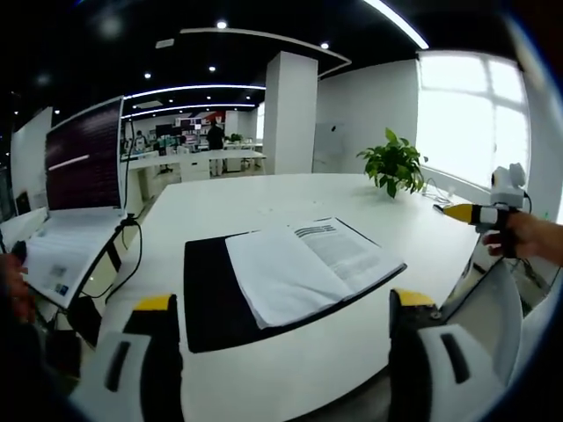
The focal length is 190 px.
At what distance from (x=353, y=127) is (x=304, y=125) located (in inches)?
35.92

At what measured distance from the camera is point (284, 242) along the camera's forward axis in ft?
1.532

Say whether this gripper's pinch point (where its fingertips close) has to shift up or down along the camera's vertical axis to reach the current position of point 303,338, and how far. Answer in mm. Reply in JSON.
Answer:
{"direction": "down", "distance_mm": 133}

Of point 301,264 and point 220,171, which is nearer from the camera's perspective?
point 301,264

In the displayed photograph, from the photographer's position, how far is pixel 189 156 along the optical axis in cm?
240.4

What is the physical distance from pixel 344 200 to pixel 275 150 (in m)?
2.284

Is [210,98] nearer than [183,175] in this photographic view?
No

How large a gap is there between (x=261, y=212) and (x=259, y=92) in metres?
6.439

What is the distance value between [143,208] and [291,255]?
2.983m

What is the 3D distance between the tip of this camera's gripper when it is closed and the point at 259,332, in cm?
17.9

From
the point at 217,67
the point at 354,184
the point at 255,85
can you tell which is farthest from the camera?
the point at 255,85

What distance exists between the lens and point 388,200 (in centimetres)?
87.5

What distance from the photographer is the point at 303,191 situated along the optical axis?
921mm

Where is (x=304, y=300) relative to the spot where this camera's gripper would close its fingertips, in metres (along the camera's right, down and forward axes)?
(0.034, 0.098, 0.180)

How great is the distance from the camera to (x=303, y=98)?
2.687 m

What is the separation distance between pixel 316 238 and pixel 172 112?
714.8 cm

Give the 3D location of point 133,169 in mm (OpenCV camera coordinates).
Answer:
(-1952, -539, 1777)

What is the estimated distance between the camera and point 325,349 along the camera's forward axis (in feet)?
0.684

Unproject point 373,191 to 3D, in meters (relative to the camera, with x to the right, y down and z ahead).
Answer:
(0.549, -0.119, 1.035)

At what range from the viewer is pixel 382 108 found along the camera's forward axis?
2.322 m

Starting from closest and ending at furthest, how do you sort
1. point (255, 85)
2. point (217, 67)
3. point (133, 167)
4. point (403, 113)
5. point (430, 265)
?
1. point (430, 265)
2. point (133, 167)
3. point (403, 113)
4. point (217, 67)
5. point (255, 85)

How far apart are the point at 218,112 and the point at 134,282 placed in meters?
6.966

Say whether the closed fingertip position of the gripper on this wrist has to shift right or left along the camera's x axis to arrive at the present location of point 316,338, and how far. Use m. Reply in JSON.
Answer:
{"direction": "right", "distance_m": 0.046}

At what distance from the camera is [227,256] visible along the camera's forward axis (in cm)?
41.2

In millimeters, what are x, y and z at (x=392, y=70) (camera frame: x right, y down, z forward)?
(1734, -2221, 1909)

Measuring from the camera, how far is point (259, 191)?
34.94 inches
